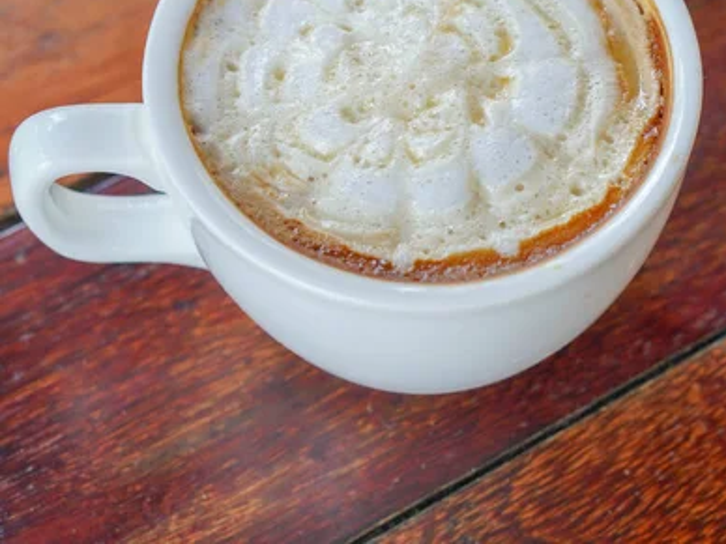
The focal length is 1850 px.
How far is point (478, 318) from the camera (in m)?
0.310
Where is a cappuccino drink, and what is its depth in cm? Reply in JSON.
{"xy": [423, 81], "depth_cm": 33.8}
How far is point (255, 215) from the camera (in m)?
0.320
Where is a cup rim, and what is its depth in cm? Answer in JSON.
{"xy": [358, 285], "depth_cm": 30.8}
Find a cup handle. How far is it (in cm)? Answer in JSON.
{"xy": [87, 210], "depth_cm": 33.7}
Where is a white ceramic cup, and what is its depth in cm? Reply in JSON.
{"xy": [302, 283], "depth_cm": 30.7}
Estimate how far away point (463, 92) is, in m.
0.337
